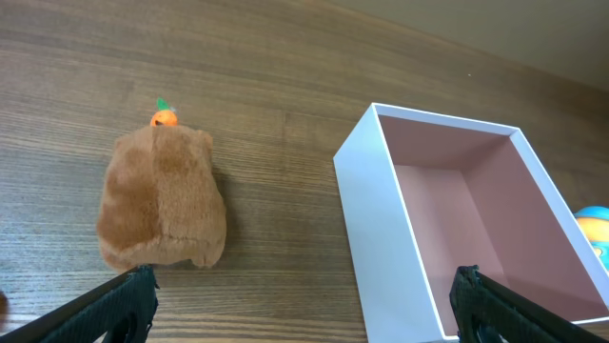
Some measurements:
<question>To bring the brown plush toy to the box at (x=453, y=203), should the robot move it toward the left or the right side of the image?</question>
<answer>right</answer>
<question>To end up at the brown plush toy, does the box at (x=453, y=203) have to move farther from the camera or closer to it?</question>
<answer>closer</answer>
